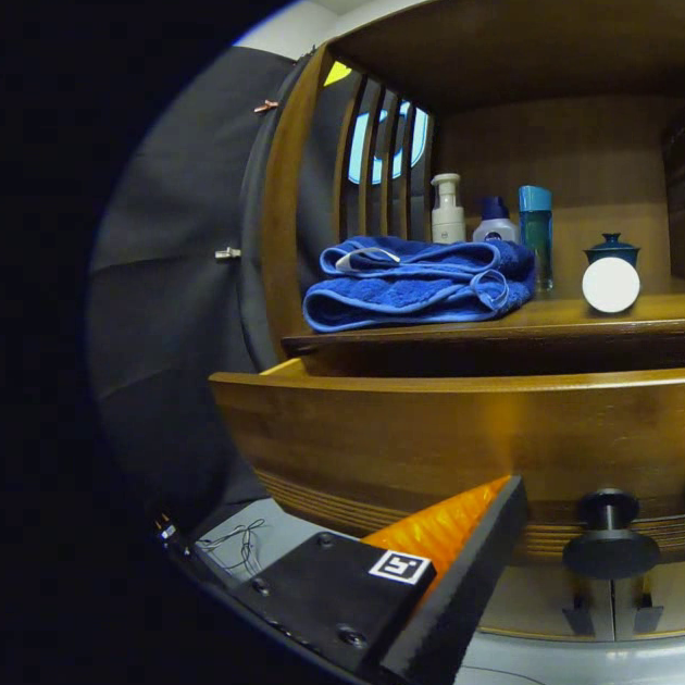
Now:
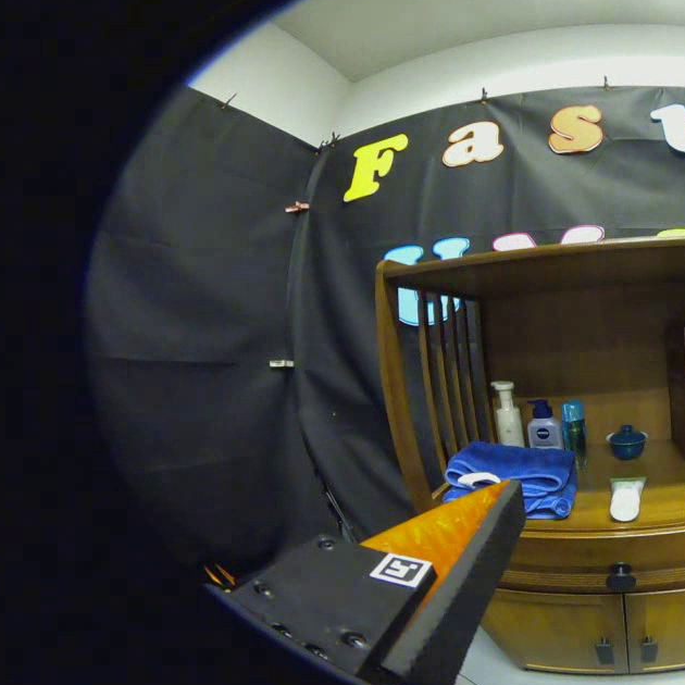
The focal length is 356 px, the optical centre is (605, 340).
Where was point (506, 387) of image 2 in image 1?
[447, 179]
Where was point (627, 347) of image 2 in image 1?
[615, 155]
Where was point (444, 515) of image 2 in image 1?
on the gripper
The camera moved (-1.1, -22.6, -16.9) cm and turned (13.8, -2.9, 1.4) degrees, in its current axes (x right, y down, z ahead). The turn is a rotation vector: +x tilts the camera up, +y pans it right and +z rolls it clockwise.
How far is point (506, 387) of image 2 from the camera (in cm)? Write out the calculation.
Same point in image 1: (447, 179)
Lens distortion: too large to triangulate
Depth by eye ≈ 60.0 cm
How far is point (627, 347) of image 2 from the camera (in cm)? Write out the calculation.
Same point in image 1: (615, 155)
Lens distortion: too large to triangulate
Depth by eye ≈ 72.7 cm
